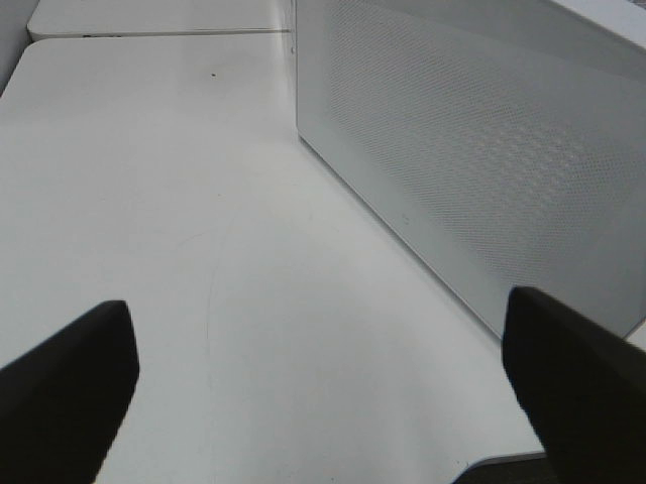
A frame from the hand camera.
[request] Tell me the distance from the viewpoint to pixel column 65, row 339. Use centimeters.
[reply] 9.7 cm
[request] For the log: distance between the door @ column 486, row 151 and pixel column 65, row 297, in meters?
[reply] 0.355 m
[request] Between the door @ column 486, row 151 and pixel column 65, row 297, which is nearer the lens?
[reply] the door @ column 486, row 151
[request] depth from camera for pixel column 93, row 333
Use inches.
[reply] 4.0 in
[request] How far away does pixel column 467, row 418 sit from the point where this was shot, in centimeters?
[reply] 36.1 cm
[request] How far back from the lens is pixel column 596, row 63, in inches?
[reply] 9.4 in
